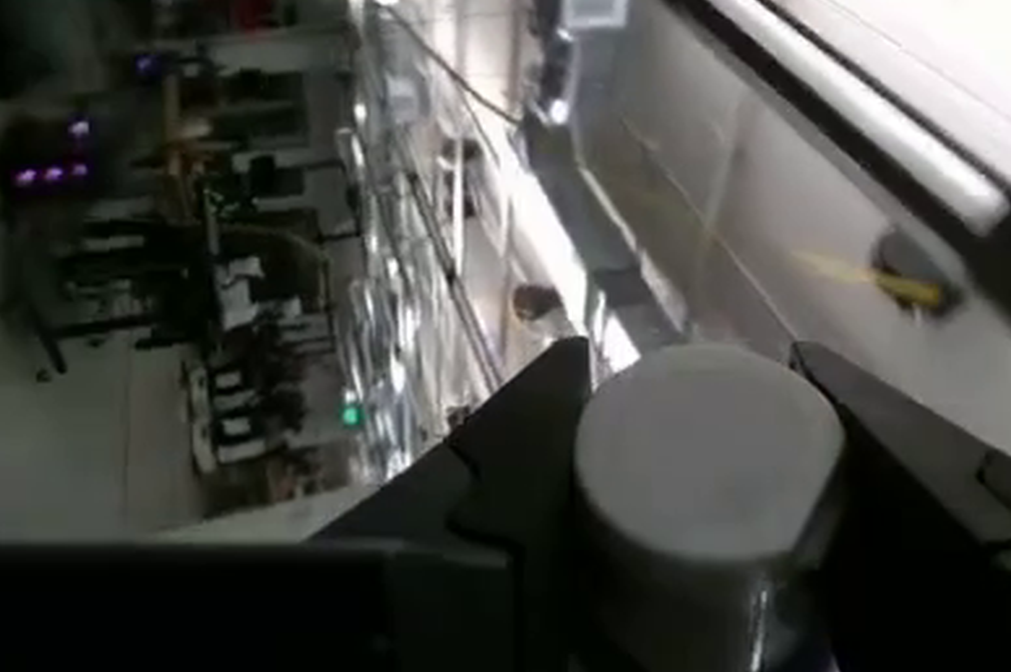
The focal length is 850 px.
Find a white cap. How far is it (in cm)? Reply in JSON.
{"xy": [707, 441], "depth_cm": 8.4}
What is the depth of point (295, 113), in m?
5.29
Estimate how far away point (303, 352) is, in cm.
532.9
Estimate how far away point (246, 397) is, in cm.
516.8
